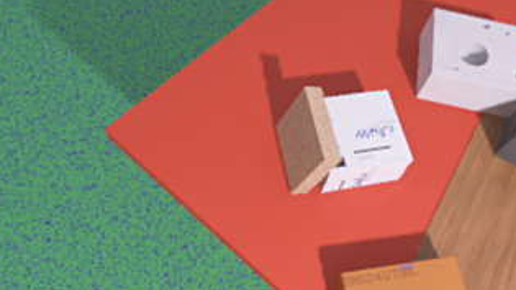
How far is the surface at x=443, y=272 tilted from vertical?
approximately 90 degrees
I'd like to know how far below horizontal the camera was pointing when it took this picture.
approximately 63 degrees
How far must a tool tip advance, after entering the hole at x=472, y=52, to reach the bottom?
approximately 2.7 cm
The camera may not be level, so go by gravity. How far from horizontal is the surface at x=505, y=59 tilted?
approximately 0 degrees
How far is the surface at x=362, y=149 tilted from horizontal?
approximately 0 degrees
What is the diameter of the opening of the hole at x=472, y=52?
approximately 4.6 cm
